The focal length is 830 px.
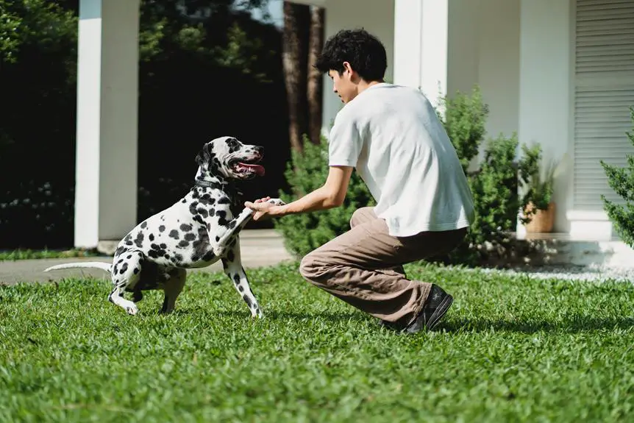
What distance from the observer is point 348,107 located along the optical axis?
497 cm

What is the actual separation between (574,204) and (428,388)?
7.40 m

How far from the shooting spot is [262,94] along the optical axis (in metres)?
19.2

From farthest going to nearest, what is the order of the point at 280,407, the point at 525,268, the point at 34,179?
the point at 34,179
the point at 525,268
the point at 280,407

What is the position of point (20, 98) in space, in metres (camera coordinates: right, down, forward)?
(-4.91, -1.86, 13.72)

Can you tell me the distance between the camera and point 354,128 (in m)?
4.90

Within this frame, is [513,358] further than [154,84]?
No

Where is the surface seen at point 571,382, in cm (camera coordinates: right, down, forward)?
(119, 80, 388)

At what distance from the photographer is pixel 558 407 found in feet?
11.4

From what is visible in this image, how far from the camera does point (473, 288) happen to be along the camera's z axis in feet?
25.3

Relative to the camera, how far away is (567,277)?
28.9 feet

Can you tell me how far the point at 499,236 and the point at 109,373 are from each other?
6.44m

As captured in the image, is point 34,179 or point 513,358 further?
point 34,179

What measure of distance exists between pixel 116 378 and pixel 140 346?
2.74ft

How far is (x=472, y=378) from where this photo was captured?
3939 mm

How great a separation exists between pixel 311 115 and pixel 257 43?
3.97 m

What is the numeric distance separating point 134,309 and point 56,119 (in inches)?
357

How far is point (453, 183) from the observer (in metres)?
4.99

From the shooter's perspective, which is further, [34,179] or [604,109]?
[34,179]

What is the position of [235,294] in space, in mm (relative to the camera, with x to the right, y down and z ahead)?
(-743, 760, 7578)

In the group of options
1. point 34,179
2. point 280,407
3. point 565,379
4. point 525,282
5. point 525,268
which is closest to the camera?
point 280,407

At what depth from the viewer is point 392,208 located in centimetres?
500

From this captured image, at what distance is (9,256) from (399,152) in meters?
7.66
